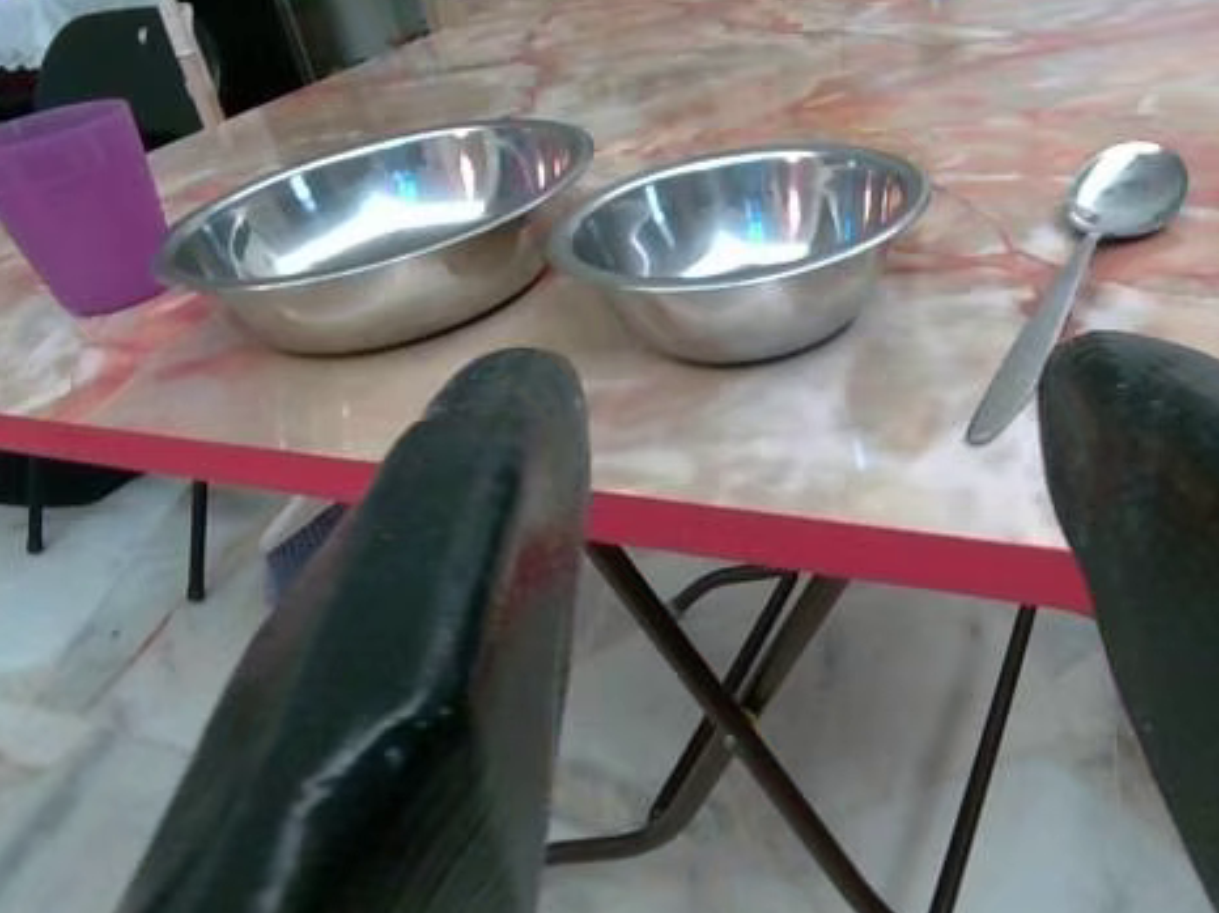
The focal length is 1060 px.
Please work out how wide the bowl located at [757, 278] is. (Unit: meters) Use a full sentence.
The span of the bowl located at [757, 278] from edge to edge is 0.092 meters.
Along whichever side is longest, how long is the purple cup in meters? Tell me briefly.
At its longest, the purple cup measures roughly 0.093 meters.
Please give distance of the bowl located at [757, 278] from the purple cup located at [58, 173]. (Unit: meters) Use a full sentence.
The estimated distance from the purple cup located at [58, 173] to the bowl located at [757, 278] is 0.340 meters.
